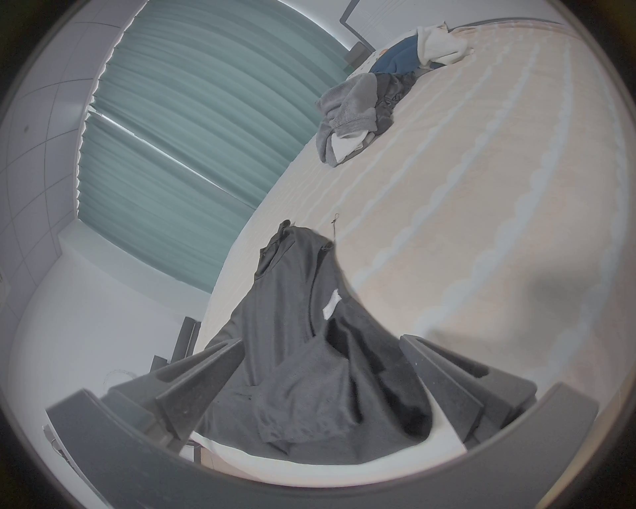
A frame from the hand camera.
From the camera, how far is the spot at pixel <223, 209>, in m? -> Its depth is about 1.651 m.
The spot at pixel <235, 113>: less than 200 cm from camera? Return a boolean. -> True
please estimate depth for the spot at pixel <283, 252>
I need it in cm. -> Maybe 36.4 cm.
